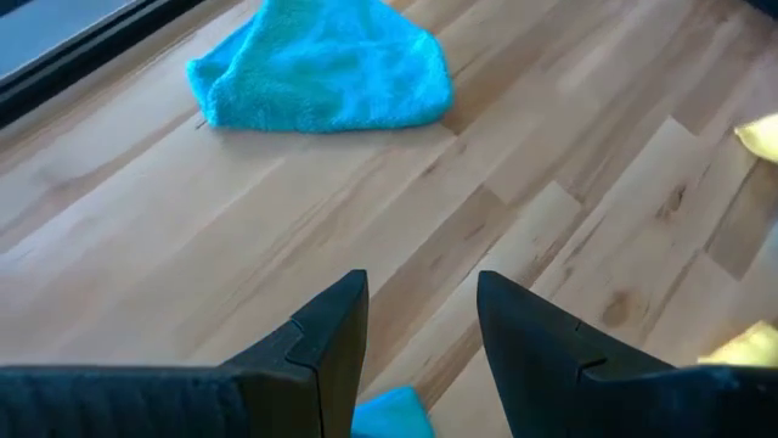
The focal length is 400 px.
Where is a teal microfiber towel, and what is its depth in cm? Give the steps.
Location: (328, 67)
Endpoints: (187, 66), (445, 66)
Size in pixels = 445 - 187 = 258 px
Real size ~ 22.9 cm
Depth = focal length * real size / size in pixels = 400 * 22.9 / 258 = 35.5 cm
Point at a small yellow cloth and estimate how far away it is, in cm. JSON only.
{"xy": [757, 133], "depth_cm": 37.6}
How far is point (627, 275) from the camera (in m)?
0.331
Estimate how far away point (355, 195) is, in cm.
33.3
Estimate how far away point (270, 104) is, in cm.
32.6
